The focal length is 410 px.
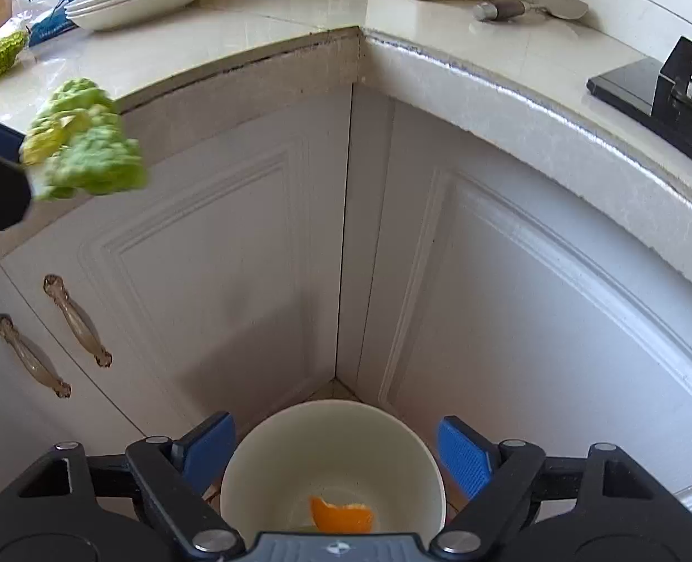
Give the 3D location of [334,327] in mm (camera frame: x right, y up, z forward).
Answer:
(-21, -83, 744)

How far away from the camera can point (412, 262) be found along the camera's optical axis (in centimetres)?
50.1

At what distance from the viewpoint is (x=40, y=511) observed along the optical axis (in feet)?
0.157

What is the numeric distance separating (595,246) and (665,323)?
0.293 feet

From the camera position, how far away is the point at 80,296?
0.320 m

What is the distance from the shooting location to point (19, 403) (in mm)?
309

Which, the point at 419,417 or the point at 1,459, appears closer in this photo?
the point at 1,459

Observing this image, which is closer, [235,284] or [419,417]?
[235,284]

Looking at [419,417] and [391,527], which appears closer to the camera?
[391,527]

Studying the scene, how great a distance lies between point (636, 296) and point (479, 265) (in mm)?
171

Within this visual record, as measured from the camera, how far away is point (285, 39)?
0.261m

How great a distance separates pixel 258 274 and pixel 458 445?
42.1 centimetres

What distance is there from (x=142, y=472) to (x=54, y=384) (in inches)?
14.27

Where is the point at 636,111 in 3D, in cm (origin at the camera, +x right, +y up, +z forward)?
(20.6, 12.8, 22.5)

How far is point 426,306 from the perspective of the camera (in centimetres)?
52.5

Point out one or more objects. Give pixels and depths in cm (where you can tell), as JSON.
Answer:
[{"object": "white cabinet doors", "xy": [547, 343], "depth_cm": 38.8}, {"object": "white bin", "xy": [263, 443], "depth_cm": 45.4}, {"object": "orange peel", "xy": [341, 515]}]

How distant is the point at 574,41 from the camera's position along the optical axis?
0.392 meters

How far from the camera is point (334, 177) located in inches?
19.36
